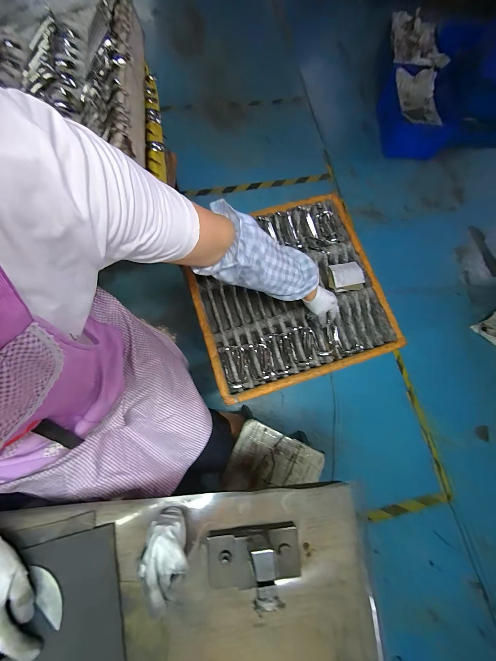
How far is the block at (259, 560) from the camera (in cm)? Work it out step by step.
Endpoints: (207, 556), (300, 556)
Physical size ~ 12.7 cm
Apparent size = 300 - 207 = 93 px
Focal length ~ 240 px
Depth = focal length * physical size / apparent size = 240 * 12.7 / 93 = 32.8 cm
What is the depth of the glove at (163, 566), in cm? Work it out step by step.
Endpoints: (179, 508), (151, 609)
Physical size ~ 14.3 cm
Apparent size = sqrt((179 - 151)**2 + (609 - 508)**2) = 105 px
Depth = focal length * physical size / apparent size = 240 * 14.3 / 105 = 32.7 cm
